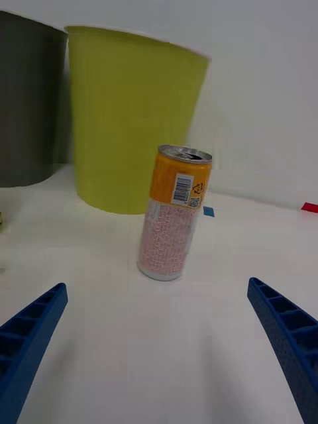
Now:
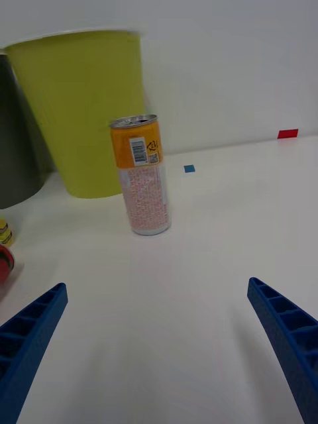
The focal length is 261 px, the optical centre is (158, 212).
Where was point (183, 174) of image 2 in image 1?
[201, 216]
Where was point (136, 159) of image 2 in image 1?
[174, 197]
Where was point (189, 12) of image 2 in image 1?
[261, 59]
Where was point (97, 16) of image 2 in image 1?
[170, 30]
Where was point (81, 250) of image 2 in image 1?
[74, 271]
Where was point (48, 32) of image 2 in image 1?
[115, 27]
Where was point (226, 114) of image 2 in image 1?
[261, 168]
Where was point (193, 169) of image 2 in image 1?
[212, 214]
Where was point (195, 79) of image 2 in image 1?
[243, 124]
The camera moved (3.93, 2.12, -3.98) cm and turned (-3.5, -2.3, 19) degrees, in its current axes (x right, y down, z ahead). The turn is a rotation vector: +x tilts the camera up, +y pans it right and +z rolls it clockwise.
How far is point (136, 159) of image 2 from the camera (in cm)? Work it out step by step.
Same point in image 1: (174, 197)
Lens distortion: small
With the camera's turn undone = (174, 197) rotated by (3.5, 2.3, -19) degrees = (176, 175)
Disparity in x = 176 - 136 = 40 px
Pixels from centre = 176 - 158 = 18 px
Depth = (focal length · move right - pixels from centre · move ahead) / disparity = (261 · 3.93 - 18 · (-3.98)) / 40 = (1025.73 - (-71.64)) / 40 = 1097.37 / 40 = 27.4 cm
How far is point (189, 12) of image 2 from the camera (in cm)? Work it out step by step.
Same point in image 1: (261, 59)
Lens distortion: too large to triangulate
Depth by eye ≈ 45.9 cm
